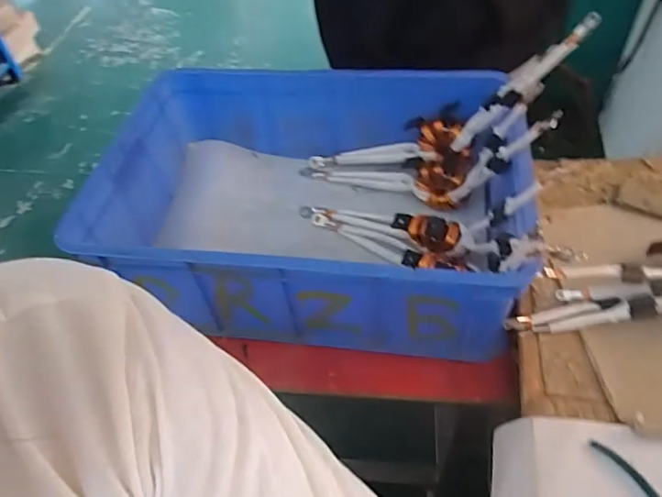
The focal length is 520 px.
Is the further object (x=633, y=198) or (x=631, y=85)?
(x=631, y=85)

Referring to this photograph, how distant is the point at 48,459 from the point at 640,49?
191.2 centimetres

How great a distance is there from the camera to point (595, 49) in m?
1.805

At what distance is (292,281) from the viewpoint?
0.662 m

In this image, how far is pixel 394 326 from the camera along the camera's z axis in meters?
0.734

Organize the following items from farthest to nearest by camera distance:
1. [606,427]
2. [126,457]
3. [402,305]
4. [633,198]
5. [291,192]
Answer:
[291,192] > [633,198] > [402,305] > [606,427] > [126,457]

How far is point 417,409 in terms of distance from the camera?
0.879 m

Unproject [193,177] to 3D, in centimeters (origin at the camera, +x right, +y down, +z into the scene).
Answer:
(-26.4, -13.6, 99.4)

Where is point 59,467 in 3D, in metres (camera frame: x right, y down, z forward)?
(-0.092, 0.074, 0.175)

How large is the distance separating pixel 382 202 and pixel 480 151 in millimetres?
200

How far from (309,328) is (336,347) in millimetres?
50

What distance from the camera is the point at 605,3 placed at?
1708 millimetres

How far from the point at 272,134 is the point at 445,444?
0.640 m

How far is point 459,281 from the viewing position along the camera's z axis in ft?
1.936

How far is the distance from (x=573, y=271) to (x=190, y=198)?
654 millimetres

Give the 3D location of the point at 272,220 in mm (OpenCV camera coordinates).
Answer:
(-106, -51, 948)

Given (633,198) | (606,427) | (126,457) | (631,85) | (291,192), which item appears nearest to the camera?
(126,457)

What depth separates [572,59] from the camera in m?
1.869

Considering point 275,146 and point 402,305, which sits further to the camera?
point 275,146

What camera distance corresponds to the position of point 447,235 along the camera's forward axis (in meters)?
0.762

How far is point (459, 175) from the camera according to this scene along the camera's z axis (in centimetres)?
85.1

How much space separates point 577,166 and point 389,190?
12.74 inches

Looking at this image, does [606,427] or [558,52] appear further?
[558,52]
